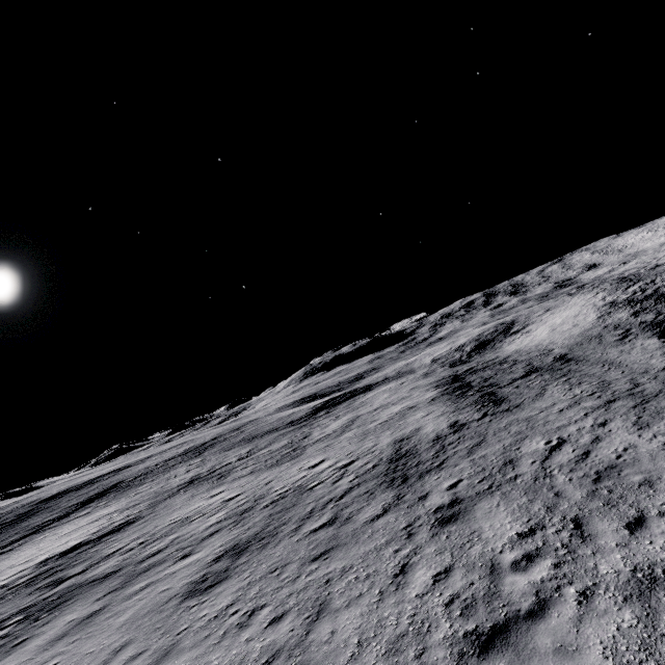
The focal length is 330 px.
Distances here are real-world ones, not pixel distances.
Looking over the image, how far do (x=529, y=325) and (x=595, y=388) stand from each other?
31.2m

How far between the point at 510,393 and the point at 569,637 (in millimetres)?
16533

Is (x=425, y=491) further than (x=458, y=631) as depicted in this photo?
Yes

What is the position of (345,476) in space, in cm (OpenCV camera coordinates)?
(65, 718, 1659)

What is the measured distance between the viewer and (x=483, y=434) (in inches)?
595

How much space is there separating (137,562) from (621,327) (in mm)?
34766

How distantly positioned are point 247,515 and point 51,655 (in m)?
7.63

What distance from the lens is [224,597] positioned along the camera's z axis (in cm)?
988

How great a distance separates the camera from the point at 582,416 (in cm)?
1318

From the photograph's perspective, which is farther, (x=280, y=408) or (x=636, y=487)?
(x=280, y=408)

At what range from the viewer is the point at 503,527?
27.4ft

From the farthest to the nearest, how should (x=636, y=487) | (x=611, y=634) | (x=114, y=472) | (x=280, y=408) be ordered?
1. (x=280, y=408)
2. (x=114, y=472)
3. (x=636, y=487)
4. (x=611, y=634)

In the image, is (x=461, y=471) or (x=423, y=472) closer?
(x=461, y=471)

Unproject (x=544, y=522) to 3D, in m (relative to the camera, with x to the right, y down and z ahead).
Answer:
(5.11, 4.56, 7.99)

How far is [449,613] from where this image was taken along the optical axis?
20.9ft

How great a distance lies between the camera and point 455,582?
7105 millimetres

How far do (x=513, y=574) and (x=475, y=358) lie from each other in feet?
117

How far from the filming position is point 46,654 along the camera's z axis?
10555 mm

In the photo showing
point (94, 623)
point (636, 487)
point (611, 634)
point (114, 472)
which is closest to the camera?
point (611, 634)

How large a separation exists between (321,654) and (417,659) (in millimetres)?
2002

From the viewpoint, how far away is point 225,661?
7.28 metres

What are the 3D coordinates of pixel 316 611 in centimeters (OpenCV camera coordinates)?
(-38, 655, 781)

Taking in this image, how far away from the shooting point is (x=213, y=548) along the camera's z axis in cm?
1401
